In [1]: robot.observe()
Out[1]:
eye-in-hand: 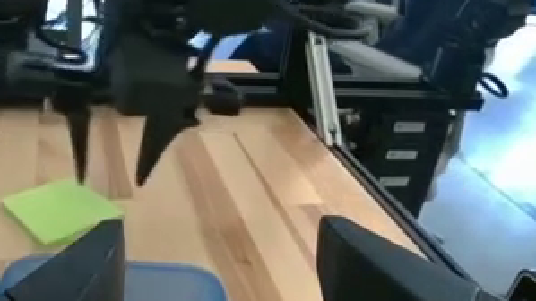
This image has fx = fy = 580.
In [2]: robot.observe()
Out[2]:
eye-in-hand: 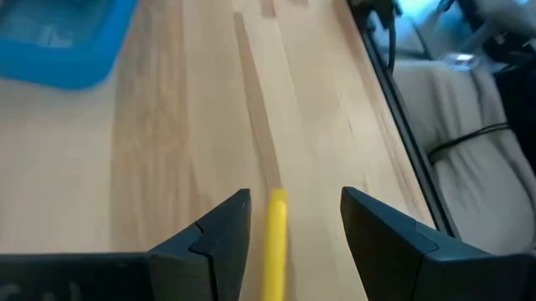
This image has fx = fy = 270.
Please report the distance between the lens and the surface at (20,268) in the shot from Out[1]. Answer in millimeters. about 352 mm
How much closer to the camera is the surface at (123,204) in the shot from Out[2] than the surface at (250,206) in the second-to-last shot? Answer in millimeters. 376 mm
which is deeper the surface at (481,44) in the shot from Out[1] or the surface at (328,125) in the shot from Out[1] the surface at (481,44) in the shot from Out[1]
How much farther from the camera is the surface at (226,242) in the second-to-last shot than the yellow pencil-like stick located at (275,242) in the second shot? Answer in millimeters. 311 mm
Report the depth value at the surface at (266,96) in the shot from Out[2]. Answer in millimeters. about 220 mm
